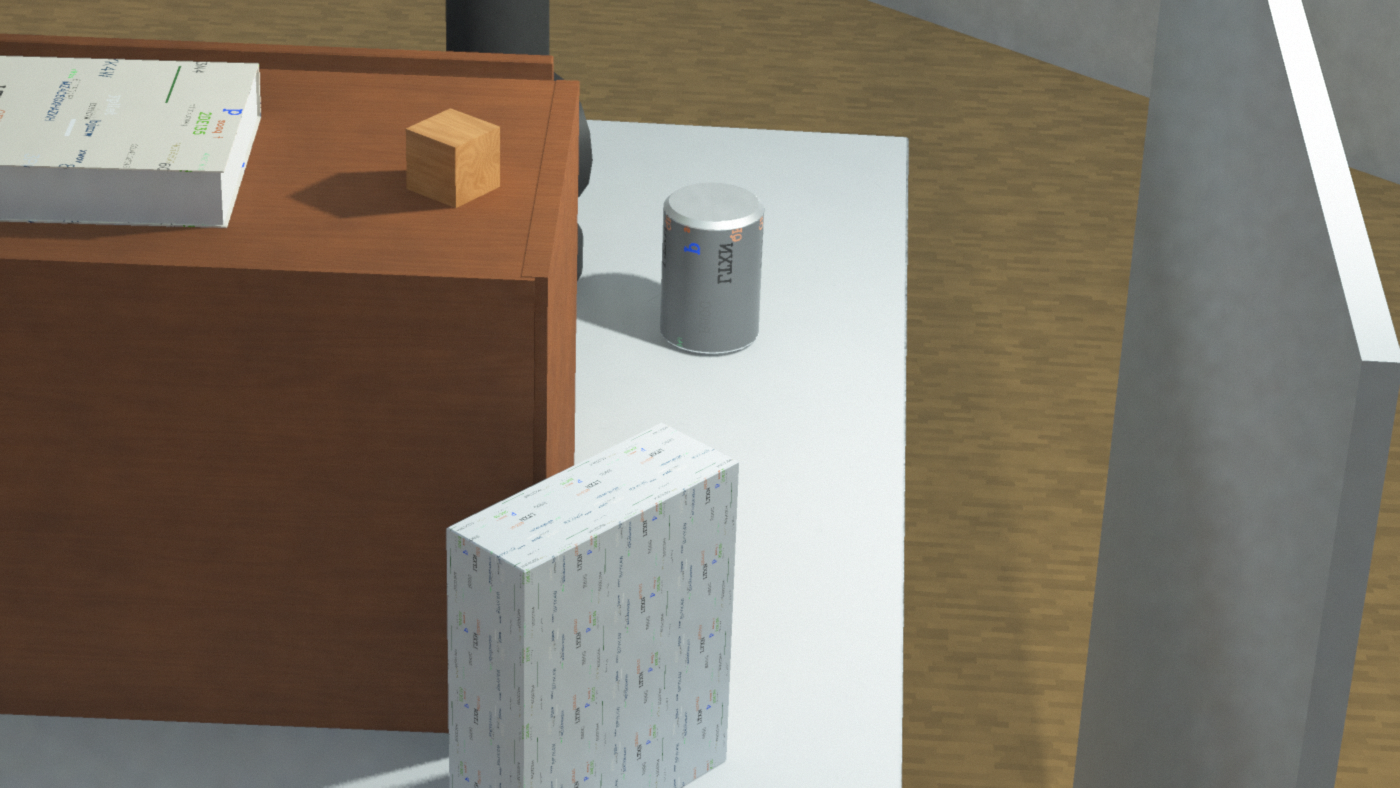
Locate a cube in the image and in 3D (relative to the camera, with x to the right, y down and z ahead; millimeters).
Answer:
(453, 157), at (-141, -135, 1759)

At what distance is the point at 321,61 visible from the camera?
200.9 centimetres

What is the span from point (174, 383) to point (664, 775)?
36.2 centimetres

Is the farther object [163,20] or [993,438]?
[163,20]

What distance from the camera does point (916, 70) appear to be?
5.013 m

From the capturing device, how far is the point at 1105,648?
2.710m

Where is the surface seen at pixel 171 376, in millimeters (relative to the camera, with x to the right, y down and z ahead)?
(-298, -10, 1734)

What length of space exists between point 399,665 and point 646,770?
0.544 ft

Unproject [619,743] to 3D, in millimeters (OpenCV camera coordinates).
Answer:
(-46, 198, 1746)

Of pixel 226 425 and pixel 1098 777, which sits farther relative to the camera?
pixel 1098 777

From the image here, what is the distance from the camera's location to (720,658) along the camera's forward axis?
178.9 centimetres

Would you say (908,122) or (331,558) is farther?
(908,122)

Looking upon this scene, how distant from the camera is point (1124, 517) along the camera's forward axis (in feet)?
8.562

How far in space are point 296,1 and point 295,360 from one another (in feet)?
11.645

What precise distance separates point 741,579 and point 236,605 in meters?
0.360

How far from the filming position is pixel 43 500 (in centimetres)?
177.7

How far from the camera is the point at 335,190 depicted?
5.870 feet

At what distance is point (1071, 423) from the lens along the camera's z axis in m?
4.014
